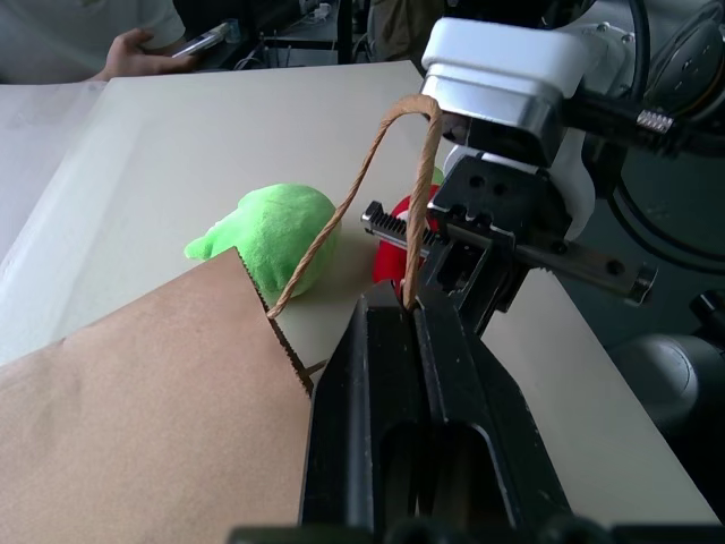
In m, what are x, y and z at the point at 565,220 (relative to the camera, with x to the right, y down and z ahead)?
(0.082, -0.021, 0.179)

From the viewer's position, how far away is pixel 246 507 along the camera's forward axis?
0.307 ft

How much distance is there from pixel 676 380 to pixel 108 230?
44.8 centimetres

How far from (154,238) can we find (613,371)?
308 mm

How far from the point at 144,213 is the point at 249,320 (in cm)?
26.4

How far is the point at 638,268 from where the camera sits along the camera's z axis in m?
0.148

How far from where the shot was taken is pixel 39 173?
380 millimetres

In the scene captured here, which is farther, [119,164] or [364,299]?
[119,164]

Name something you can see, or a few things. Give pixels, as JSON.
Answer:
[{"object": "red chili toy", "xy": [390, 251]}]

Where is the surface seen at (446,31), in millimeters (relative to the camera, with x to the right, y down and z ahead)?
(24, -68, 125)

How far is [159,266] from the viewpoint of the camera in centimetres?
30.1

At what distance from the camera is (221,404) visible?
0.355 feet

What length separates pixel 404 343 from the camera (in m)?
0.070

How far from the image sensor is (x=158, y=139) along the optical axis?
1.394ft

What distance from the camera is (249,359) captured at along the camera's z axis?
0.375 ft

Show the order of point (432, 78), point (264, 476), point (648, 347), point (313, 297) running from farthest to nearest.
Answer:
point (648, 347) → point (313, 297) → point (432, 78) → point (264, 476)

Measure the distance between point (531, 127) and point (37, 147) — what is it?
461mm

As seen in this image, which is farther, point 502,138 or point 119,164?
point 119,164
